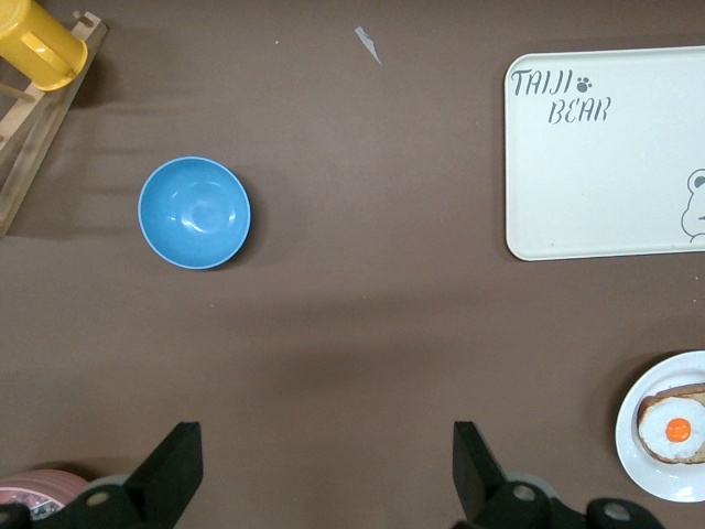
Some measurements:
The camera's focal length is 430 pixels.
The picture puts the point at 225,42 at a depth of 533 mm.
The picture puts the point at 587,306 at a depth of 589 mm.
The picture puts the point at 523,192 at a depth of 566 mm.
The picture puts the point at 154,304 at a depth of 574 mm.
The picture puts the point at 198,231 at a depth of 552 mm.
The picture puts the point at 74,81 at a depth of 514 mm.
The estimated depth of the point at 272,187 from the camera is 558 mm.
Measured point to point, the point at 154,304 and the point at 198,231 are 120 mm apart.
